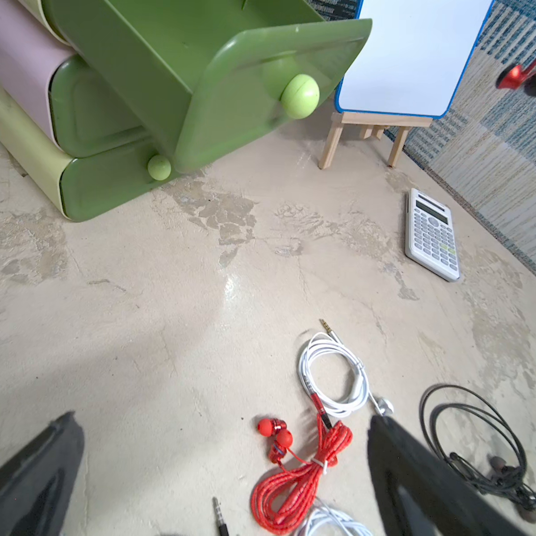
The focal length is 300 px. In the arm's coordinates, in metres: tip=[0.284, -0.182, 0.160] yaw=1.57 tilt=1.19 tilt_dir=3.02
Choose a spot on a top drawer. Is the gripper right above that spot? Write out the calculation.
Top drawer: at (234, 68)
Going straight down, the gripper lands at: (166, 484)
Error right in the picture: about -0.014 m (as if seen from straight overhead; perspective puts the point's pixel right of the landing spot)
Error up in the picture: about 0.117 m
Picture right, in the arm's axes = (cos(yaw), sin(yaw)) = (cos(1.57), sin(1.57)) = (0.001, 1.000)
Picture up, in the arm's axes = (-sin(yaw), cos(yaw)) = (-1.000, 0.001)
Move = error right * picture right + error up * picture up = -0.014 * (0.001, 1.000) + 0.117 * (-1.000, 0.001) = (-0.117, -0.014) m
Goal = tip + move = (0.284, -0.182) + (-0.117, -0.014) = (0.167, -0.196) m
Length of the move = sqrt((-0.117)^2 + (-0.014)^2) = 0.118 m
Lined up (within 0.02 m)? 0.118 >= 0.02, so no
